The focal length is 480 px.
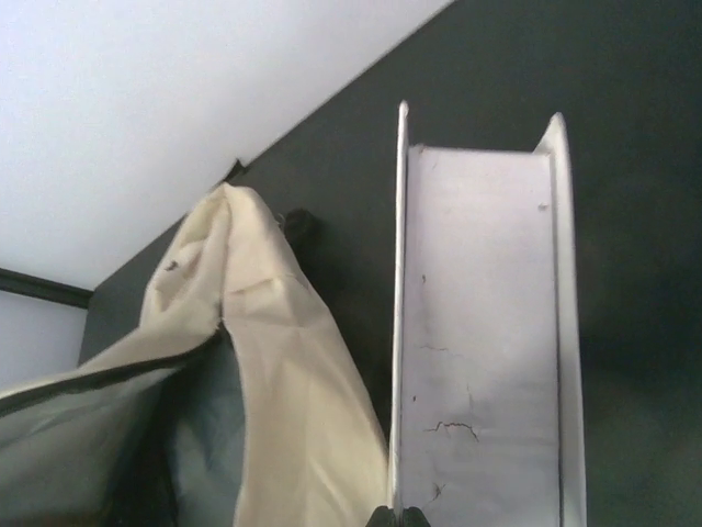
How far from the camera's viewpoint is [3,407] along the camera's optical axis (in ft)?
0.948

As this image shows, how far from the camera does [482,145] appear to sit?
0.387m

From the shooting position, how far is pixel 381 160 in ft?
1.544

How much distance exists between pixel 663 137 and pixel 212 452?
49.1cm

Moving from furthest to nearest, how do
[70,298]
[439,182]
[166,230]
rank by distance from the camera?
[70,298] → [166,230] → [439,182]

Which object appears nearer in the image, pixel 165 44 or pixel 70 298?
pixel 165 44

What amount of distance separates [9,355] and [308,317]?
0.746 m

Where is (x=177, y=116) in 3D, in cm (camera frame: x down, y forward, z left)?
(-18.5, 61.9, 21.8)

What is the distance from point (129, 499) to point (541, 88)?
58.3cm

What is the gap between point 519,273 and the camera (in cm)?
17.0

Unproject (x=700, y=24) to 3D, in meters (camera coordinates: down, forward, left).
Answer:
(-0.157, 0.291, -0.229)

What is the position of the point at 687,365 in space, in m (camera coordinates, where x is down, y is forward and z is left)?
(0.055, 0.239, -0.181)

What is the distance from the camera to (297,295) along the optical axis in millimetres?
385

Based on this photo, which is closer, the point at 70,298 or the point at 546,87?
the point at 546,87

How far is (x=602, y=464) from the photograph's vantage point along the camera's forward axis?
0.829ft

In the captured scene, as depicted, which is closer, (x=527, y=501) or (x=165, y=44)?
(x=527, y=501)

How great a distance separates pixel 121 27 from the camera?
0.513 m

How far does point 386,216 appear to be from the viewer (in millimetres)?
439

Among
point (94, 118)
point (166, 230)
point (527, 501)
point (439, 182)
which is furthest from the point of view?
point (166, 230)

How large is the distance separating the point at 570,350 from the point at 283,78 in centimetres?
51.0

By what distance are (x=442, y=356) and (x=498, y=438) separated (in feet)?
0.108

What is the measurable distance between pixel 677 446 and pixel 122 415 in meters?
0.417

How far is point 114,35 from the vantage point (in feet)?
1.709
